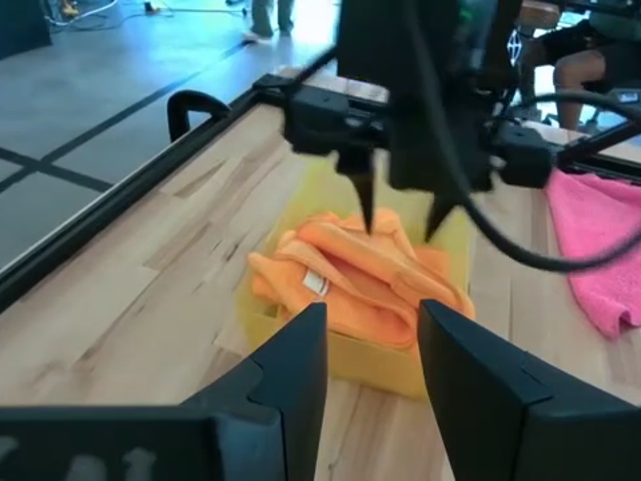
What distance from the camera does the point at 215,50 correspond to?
3.400 m

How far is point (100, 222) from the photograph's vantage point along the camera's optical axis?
48.2cm

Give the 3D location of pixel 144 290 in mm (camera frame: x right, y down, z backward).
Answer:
(-171, 49, -426)

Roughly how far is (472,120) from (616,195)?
482 millimetres

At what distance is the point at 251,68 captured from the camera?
10.437 feet

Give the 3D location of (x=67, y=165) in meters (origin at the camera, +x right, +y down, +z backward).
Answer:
(-1.182, -0.353, -2.043)

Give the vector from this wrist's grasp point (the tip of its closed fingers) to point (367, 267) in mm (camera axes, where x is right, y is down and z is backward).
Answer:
(26, 2, -242)

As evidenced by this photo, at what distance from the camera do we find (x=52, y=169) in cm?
201.3

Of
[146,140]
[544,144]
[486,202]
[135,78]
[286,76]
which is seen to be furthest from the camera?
[135,78]

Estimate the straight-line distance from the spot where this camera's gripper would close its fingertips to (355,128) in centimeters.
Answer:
21.4

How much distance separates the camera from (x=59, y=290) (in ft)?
1.369

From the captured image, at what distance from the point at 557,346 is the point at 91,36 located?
393.7cm

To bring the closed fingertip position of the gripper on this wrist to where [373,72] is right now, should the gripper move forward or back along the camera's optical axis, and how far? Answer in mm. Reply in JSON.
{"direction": "forward", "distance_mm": 102}

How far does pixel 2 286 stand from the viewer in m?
0.392

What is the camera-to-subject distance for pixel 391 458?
32.1 cm

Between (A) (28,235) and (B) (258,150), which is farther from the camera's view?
(A) (28,235)

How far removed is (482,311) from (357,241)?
17.0 cm

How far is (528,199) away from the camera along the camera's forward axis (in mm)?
599

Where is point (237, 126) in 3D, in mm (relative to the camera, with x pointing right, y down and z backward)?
(-132, -182, -693)

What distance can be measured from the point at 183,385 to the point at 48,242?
216 mm

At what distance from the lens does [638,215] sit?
22.67 inches

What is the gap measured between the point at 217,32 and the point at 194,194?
11.911ft

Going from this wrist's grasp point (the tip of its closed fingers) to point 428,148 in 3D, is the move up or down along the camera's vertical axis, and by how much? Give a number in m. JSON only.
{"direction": "up", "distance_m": 0.072}

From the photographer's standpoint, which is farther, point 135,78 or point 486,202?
point 135,78

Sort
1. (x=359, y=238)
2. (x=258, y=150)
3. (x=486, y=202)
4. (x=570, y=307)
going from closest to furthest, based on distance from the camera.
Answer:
(x=359, y=238) → (x=570, y=307) → (x=486, y=202) → (x=258, y=150)

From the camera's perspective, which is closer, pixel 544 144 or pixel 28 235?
pixel 544 144

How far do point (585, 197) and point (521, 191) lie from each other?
3.39 inches
